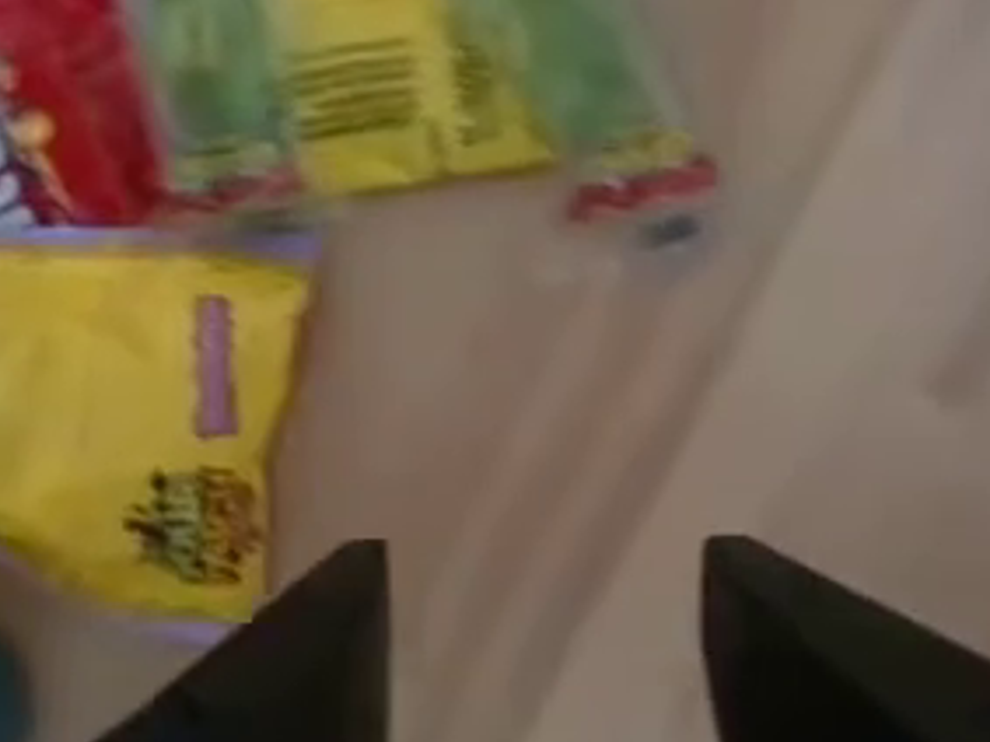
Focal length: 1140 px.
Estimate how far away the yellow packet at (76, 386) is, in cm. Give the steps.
Physical size: about 6.1 cm
Opposite edges: (58, 586), (89, 244)
Size in pixels = sqrt((89 - 58)^2 + (586 - 244)^2) = 343 px
Distance = focal length * physical size / size in pixels = 1140 * 6.1 / 343 = 20.3 cm
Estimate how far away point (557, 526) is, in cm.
19.5
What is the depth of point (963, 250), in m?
0.182
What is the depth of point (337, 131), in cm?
19.5
